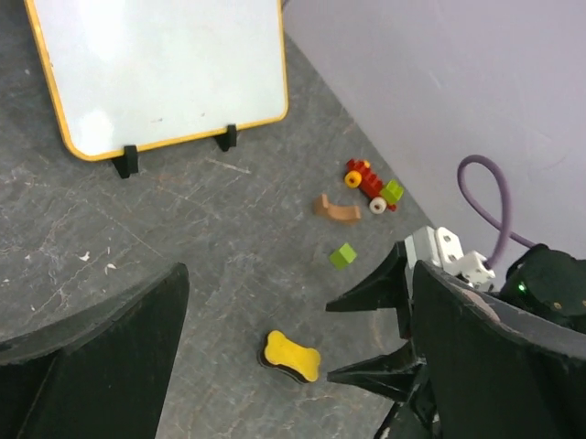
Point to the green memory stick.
green memory stick not visible
Give a pixel on the board, and its distance along the optical axis in cm.
(175, 69), 46 centimetres
